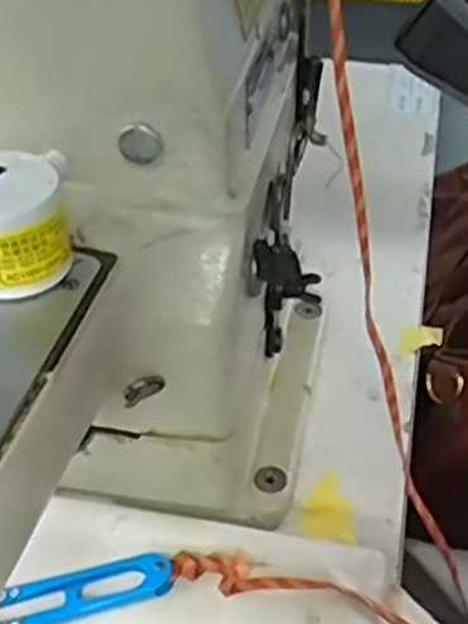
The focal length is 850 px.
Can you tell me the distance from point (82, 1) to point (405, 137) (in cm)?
39.9

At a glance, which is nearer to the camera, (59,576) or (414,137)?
(59,576)

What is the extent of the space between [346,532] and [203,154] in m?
0.190

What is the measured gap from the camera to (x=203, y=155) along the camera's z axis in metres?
0.288

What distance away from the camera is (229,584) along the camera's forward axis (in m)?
0.329

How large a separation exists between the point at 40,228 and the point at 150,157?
0.176 ft

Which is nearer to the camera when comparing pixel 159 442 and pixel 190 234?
pixel 190 234

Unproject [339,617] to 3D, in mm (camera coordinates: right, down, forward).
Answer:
(41, 120, 322)

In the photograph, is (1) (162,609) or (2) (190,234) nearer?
(2) (190,234)

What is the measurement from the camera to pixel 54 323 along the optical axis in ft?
0.851

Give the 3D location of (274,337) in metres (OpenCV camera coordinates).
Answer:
(0.020, 0.013, 0.412)

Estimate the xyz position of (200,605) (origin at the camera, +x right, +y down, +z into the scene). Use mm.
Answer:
(-13, 116, 328)

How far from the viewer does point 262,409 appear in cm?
42.3

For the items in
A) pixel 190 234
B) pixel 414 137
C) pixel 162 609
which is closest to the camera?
pixel 190 234

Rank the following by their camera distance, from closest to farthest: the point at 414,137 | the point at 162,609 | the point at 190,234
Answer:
the point at 190,234 < the point at 162,609 < the point at 414,137

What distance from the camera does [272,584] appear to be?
331mm

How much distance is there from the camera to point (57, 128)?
29.8cm

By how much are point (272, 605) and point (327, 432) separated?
0.122m

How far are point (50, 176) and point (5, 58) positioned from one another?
5.4 centimetres

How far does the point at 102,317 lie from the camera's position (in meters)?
0.277

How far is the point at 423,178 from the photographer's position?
0.603 m

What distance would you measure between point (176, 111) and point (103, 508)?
0.175 m

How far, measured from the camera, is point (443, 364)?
19.73 inches
